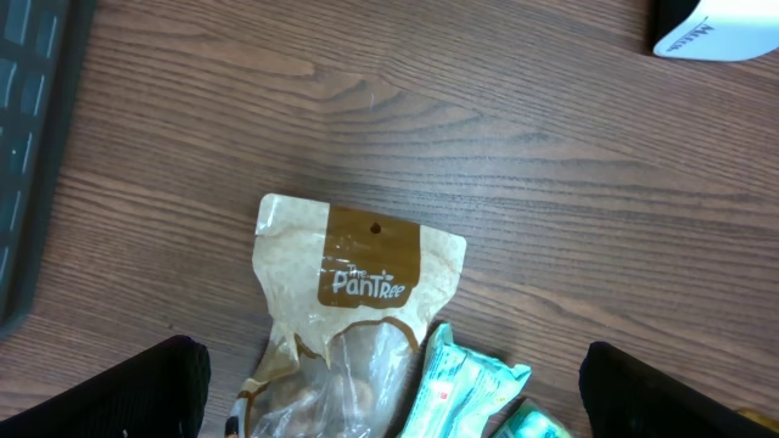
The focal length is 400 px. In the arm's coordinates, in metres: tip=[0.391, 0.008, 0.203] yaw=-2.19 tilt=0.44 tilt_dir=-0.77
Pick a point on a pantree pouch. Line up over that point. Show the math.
Pantree pouch: pixel (358, 269)
Where the gripper would land: (370, 268)
Error right in the picture: about -0.008 m
Error up in the picture: about -0.001 m
Picture right, in the arm's axes = (cos(yaw), sin(yaw)) = (cos(-2.19), sin(-2.19)) = (-0.580, -0.814)
Picture up, in the arm's axes = (-sin(yaw), cos(yaw)) = (0.814, -0.580)
Move = error right * picture right + error up * picture up = -0.008 * (-0.580, -0.814) + (-0.001) * (0.814, -0.580) = (0.004, 0.007) m
Goal = tip + move = (0.391, 0.008) + (0.004, 0.007) = (0.395, 0.015) m
Distance to move = sqrt(0.004^2 + 0.007^2) = 0.008 m
Lined up already (within 0.02 m)? 0.008 < 0.02, so yes
